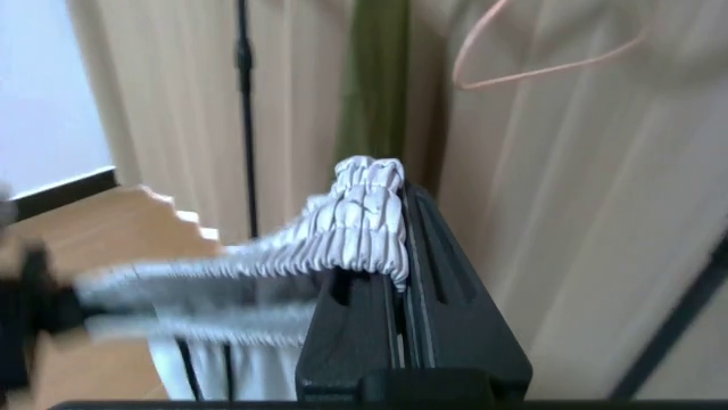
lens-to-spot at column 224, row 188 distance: 117.7 centimetres.
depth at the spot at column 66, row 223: 147.1 centimetres.
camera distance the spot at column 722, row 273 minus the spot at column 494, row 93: -28.4 centimetres.
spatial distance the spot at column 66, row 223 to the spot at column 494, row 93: 167.0 centimetres.
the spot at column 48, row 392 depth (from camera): 91.9 centimetres.
